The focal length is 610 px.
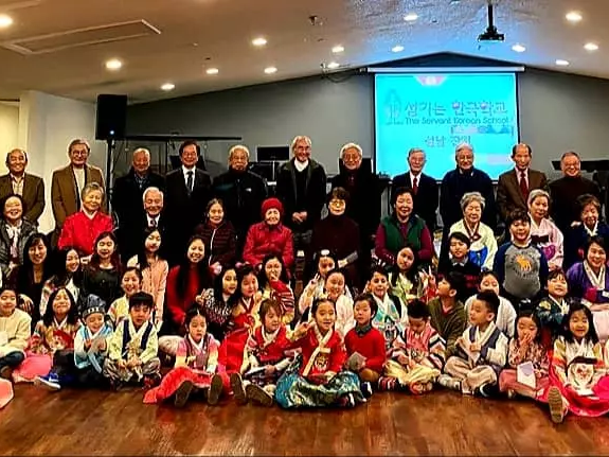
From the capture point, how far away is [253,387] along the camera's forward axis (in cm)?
329

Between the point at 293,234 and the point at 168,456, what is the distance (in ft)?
7.88

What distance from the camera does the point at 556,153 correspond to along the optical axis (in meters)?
10.3

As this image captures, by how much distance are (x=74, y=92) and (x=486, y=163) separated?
6.41m

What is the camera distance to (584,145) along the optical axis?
33.6 feet

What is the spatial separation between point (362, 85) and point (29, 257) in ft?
24.2

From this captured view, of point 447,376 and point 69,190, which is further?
point 69,190

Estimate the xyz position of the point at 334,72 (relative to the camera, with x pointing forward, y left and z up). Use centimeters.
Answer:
(1043, -52, 268)

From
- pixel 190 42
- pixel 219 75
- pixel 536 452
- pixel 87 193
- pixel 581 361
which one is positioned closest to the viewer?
pixel 536 452

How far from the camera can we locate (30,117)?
8319 mm

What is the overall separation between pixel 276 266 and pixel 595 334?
2.02m

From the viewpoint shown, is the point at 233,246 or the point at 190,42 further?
the point at 190,42

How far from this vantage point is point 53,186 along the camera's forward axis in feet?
16.5

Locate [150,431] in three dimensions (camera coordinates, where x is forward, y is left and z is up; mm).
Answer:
(2950, 732, -970)

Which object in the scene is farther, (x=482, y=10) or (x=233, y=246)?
(x=482, y=10)

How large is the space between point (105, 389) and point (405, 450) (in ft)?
6.27

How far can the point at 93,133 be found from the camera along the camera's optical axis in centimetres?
992

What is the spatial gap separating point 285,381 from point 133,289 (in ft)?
4.29

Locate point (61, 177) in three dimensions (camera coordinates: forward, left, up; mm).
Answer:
(4999, 1947, 409)

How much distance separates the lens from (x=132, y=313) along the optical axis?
3751 millimetres

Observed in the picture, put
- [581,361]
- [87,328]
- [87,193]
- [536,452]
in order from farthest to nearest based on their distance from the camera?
[87,193], [87,328], [581,361], [536,452]

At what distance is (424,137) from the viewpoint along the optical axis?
1006 centimetres

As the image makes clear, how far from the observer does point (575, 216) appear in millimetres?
4550
